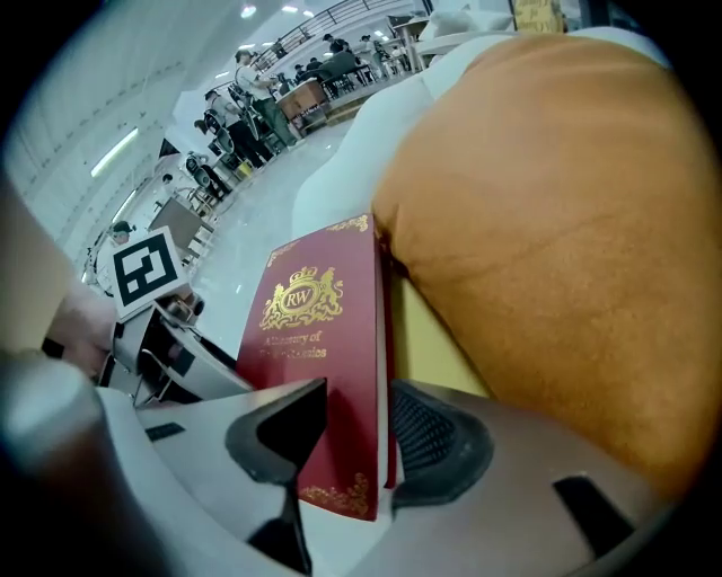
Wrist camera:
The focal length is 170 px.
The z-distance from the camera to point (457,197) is 0.08m.
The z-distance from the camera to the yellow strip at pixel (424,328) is 0.15m.
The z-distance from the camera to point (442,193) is 0.09m.
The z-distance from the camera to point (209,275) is 1.14m.
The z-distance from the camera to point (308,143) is 1.62m.
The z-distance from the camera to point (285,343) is 0.13m.
